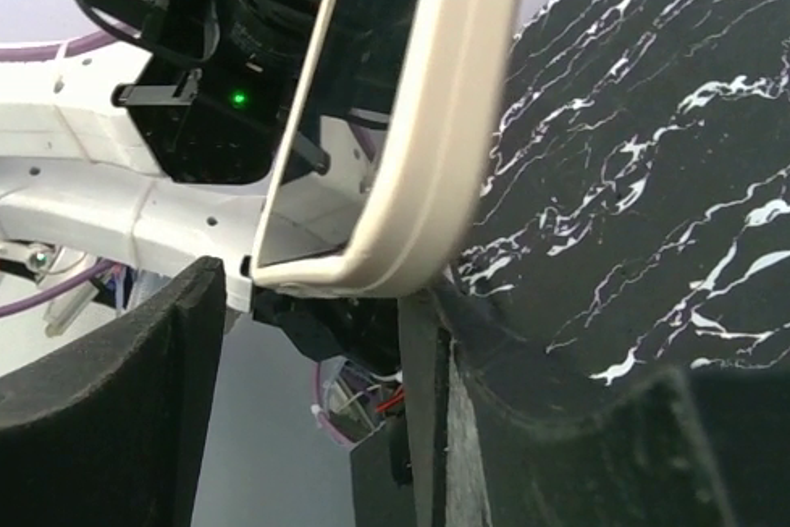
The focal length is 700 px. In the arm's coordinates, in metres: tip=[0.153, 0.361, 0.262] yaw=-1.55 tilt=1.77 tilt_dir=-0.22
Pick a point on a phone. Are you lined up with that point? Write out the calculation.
Phone: at (388, 231)
Where the gripper would land if it went straight down: below the image
Error right in the image ≈ 0.043 m
Error up in the image ≈ -0.050 m (measured parallel to the ground, though from here the point appears above the landing spot)
Image right, in the arm's axes = (cos(yaw), sin(yaw)) = (cos(-1.55), sin(-1.55)) = (0.021, -1.000)
Image up, in the arm's axes = (-sin(yaw), cos(yaw)) = (1.000, 0.021)
Move = error right * image right + error up * image up = 0.043 * (0.021, -1.000) + (-0.050) * (1.000, 0.021) = (-0.049, -0.044) m
New position = tip + move = (0.153, 0.361) + (-0.049, -0.044) = (0.104, 0.317) m
Length of the move = sqrt((-0.049)^2 + (-0.044)^2) = 0.066 m
Lined up (within 0.02 m)? 0.066 >= 0.02, so no
